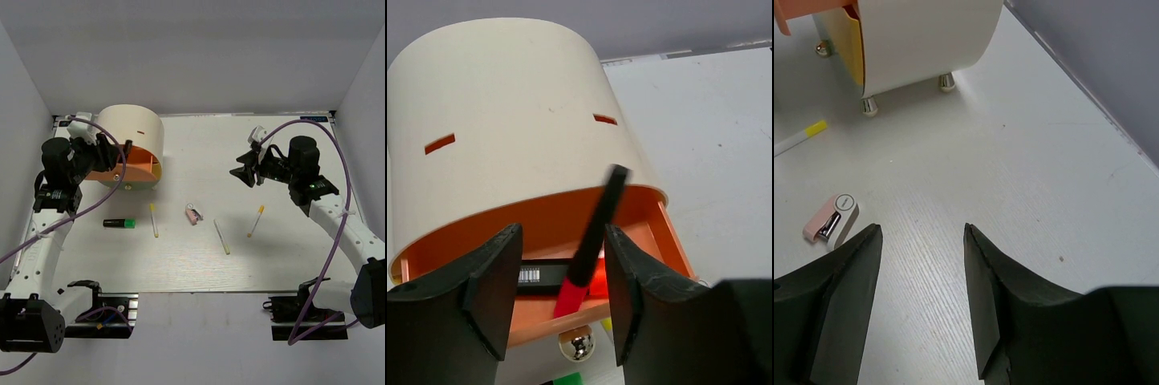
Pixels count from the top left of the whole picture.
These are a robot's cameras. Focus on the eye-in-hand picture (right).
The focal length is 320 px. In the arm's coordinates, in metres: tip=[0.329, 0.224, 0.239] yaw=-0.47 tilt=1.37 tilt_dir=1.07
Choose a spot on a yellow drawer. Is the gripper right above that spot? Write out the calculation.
Yellow drawer: at (843, 40)
Going straight down, the gripper lands at: (902, 305)
Error right in the image ≈ -0.081 m
Error up in the image ≈ 0.248 m
Image right, in the arm's axes = (cos(yaw), sin(yaw)) = (cos(-0.47), sin(-0.47)) = (0.892, -0.453)
Image up, in the arm's axes = (-sin(yaw), cos(yaw)) = (0.453, 0.892)
Move = error right * image right + error up * image up = -0.081 * (0.892, -0.453) + 0.248 * (0.453, 0.892) = (0.040, 0.258) m
Target = tip + move = (0.329, 0.224) + (0.040, 0.258) = (0.369, 0.482) m
Length of the move = sqrt(0.040^2 + 0.258^2) = 0.261 m
Lined up (within 0.02 m)? 0.261 >= 0.02, so no
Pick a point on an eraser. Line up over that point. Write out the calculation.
Eraser: at (831, 220)
Going straight down, the gripper lands at: (902, 305)
Error right in the image ≈ -0.085 m
Error up in the image ≈ 0.086 m
Image right, in the arm's axes = (cos(yaw), sin(yaw)) = (cos(-0.47), sin(-0.47)) = (0.892, -0.453)
Image up, in the arm's axes = (-sin(yaw), cos(yaw)) = (0.453, 0.892)
Move = error right * image right + error up * image up = -0.085 * (0.892, -0.453) + 0.086 * (0.453, 0.892) = (-0.037, 0.115) m
Target = tip + move = (0.329, 0.224) + (-0.037, 0.115) = (0.292, 0.339) m
Length of the move = sqrt((-0.037)^2 + 0.115^2) = 0.121 m
Already lined up (within 0.02 m)? 0.121 >= 0.02, so no
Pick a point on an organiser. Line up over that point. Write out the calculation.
Organiser: at (919, 40)
Going straight down, the gripper lands at: (902, 305)
Error right in the image ≈ -0.001 m
Error up in the image ≈ 0.245 m
Image right, in the arm's axes = (cos(yaw), sin(yaw)) = (cos(-0.47), sin(-0.47)) = (0.892, -0.453)
Image up, in the arm's axes = (-sin(yaw), cos(yaw)) = (0.453, 0.892)
Move = error right * image right + error up * image up = -0.001 * (0.892, -0.453) + 0.245 * (0.453, 0.892) = (0.110, 0.219) m
Target = tip + move = (0.329, 0.224) + (0.110, 0.219) = (0.439, 0.443) m
Length of the move = sqrt(0.110^2 + 0.219^2) = 0.245 m
Already lined up (within 0.02 m)? 0.245 >= 0.02, so no
